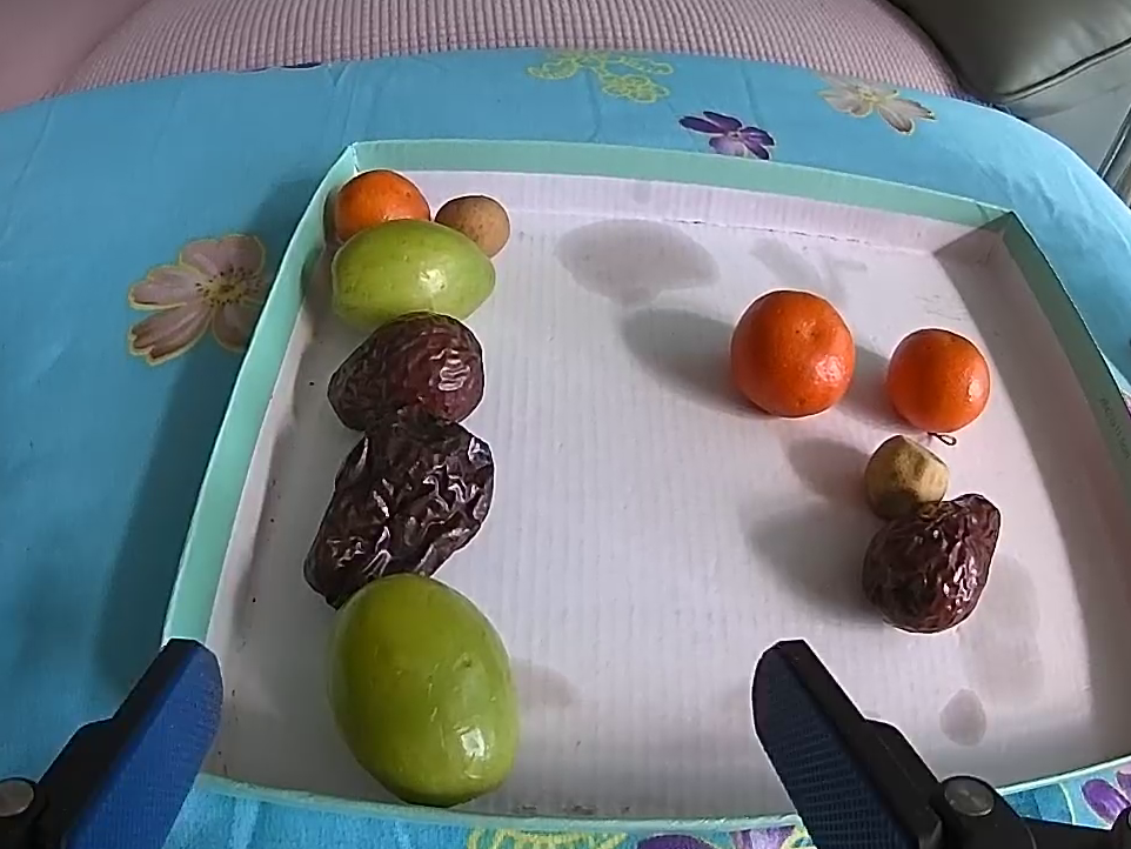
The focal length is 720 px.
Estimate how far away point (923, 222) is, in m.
0.259
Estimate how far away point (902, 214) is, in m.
0.259
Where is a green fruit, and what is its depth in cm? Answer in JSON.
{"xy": [423, 696], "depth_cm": 13.4}
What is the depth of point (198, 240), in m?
0.278
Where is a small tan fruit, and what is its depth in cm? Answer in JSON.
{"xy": [907, 478], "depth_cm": 17.7}
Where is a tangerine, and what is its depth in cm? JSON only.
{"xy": [789, 356], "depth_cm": 19.4}
